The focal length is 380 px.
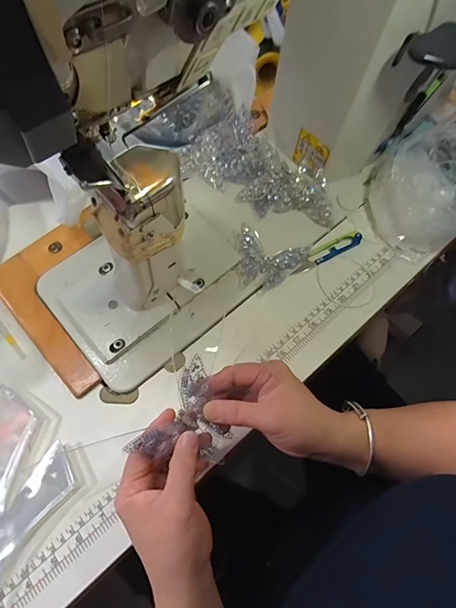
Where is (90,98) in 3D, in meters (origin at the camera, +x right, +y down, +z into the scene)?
(-0.068, -0.102, 0.188)

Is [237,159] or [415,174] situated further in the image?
[237,159]

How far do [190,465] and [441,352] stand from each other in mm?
1149

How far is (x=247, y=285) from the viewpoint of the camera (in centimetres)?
45.1

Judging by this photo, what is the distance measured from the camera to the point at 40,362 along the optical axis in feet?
1.382

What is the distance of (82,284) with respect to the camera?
1.430ft

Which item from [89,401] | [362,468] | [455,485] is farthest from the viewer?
[89,401]

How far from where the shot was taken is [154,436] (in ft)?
1.008

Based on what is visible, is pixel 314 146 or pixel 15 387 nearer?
pixel 15 387

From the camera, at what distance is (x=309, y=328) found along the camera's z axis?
16.82 inches

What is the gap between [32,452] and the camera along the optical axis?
0.376 meters

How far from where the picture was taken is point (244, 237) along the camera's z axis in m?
0.467

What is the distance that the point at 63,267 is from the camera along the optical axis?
44.8 cm

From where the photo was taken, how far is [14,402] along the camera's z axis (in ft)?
1.289

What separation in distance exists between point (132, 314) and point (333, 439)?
245mm

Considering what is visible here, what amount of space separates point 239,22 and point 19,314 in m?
0.368

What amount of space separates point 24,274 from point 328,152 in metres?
0.394

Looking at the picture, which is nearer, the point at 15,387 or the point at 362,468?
the point at 362,468

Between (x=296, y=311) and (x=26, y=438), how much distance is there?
35.8 centimetres

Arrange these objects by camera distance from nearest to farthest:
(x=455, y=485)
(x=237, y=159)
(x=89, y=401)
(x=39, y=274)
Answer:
1. (x=455, y=485)
2. (x=89, y=401)
3. (x=39, y=274)
4. (x=237, y=159)

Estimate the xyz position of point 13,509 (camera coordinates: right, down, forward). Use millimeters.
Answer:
(-199, 190, 350)

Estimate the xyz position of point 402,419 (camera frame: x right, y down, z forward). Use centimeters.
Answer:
(16.3, 10.7, 35.1)

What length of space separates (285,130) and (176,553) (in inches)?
18.82
